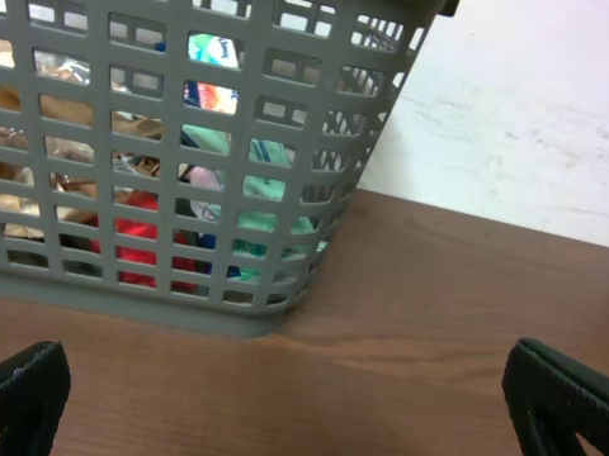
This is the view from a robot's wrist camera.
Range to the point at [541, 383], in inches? about 3.3 inches
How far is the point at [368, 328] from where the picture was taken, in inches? about 14.7 inches
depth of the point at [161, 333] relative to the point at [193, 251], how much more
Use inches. about 1.9 inches
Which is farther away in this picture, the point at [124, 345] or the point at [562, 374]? the point at [124, 345]
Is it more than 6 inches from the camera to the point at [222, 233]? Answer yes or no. yes
